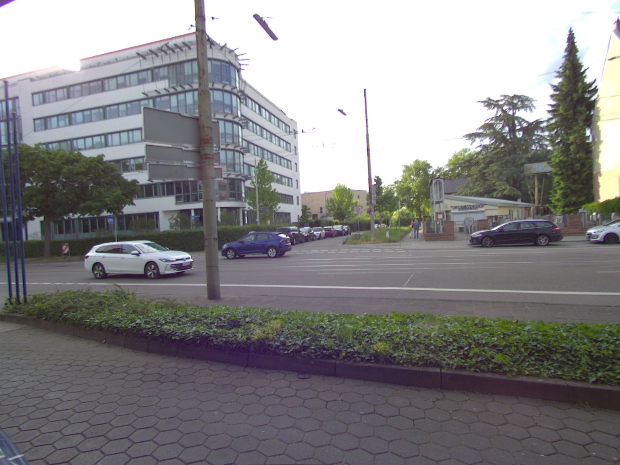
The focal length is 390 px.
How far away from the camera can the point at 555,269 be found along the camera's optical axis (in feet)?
39.9

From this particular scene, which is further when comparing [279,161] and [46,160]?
[279,161]

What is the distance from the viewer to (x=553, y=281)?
10.5 meters

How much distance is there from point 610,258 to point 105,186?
3228 cm

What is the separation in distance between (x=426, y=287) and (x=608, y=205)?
29.9 metres

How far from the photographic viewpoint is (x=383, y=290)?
10.2 m

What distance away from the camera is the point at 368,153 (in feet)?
101

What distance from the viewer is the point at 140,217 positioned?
46720 millimetres

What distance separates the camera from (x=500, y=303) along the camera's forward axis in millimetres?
7658

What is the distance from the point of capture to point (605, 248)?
1883 centimetres

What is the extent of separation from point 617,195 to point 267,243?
30898 millimetres

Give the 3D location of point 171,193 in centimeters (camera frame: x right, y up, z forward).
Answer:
(-1536, 420, 4197)

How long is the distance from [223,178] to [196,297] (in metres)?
3.11

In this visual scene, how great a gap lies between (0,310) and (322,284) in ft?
27.3

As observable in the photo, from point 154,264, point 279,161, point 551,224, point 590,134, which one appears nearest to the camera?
point 154,264

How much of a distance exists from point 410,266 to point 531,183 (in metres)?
63.2

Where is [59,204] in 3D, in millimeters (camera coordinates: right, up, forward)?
(-20229, 2223, 30253)

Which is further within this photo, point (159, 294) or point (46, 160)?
point (46, 160)

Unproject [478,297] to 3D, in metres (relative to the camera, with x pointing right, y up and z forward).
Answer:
(3.83, -1.44, 9.02)

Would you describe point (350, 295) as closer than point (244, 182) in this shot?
Yes

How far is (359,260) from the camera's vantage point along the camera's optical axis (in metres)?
18.3

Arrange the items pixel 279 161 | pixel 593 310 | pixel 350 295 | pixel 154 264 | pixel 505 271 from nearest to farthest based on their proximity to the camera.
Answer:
pixel 593 310, pixel 350 295, pixel 505 271, pixel 154 264, pixel 279 161

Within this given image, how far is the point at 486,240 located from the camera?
2375 centimetres
